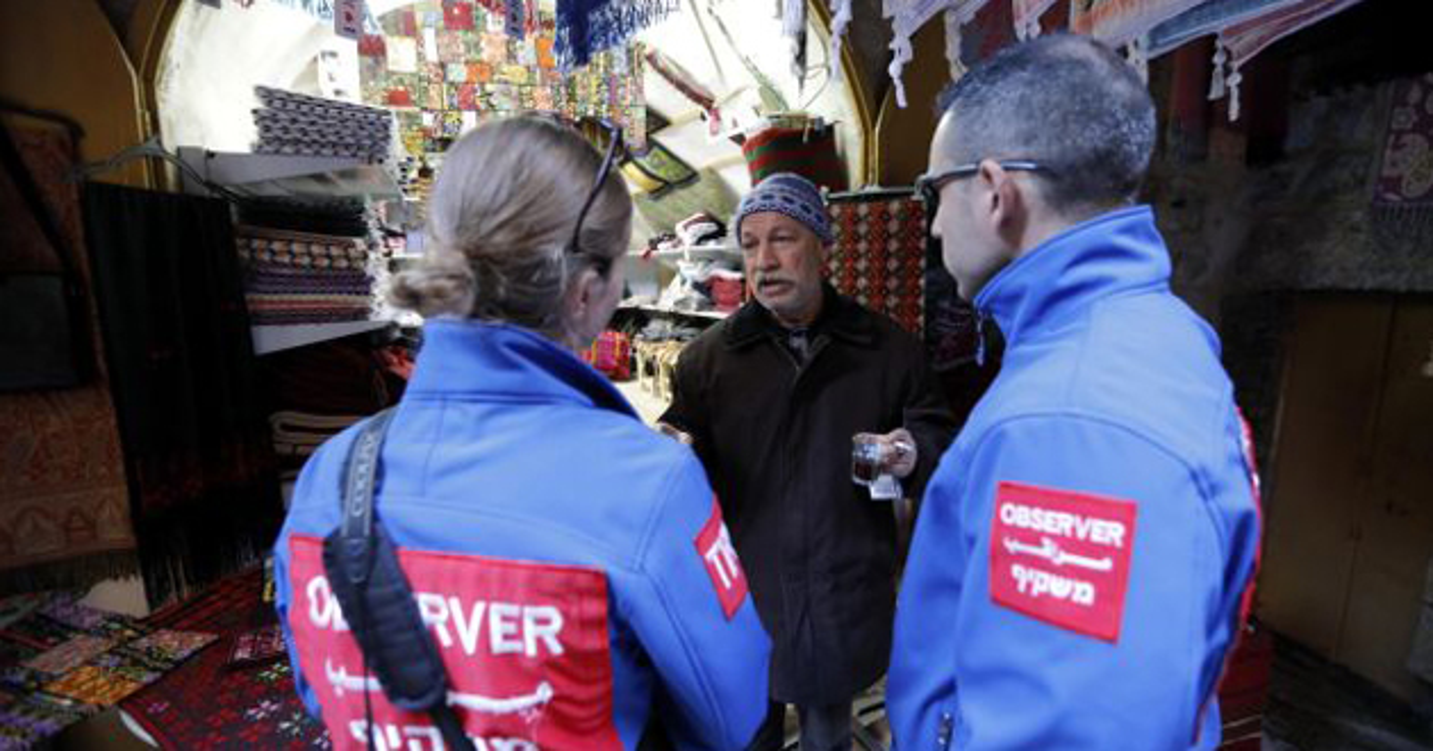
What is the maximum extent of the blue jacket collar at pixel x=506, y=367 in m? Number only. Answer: 0.214
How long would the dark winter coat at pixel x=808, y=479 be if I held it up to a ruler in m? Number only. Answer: 0.809
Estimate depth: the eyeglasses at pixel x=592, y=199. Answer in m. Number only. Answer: 0.788
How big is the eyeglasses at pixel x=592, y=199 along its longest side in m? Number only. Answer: 0.149
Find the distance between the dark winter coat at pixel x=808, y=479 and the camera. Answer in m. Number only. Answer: 1.483
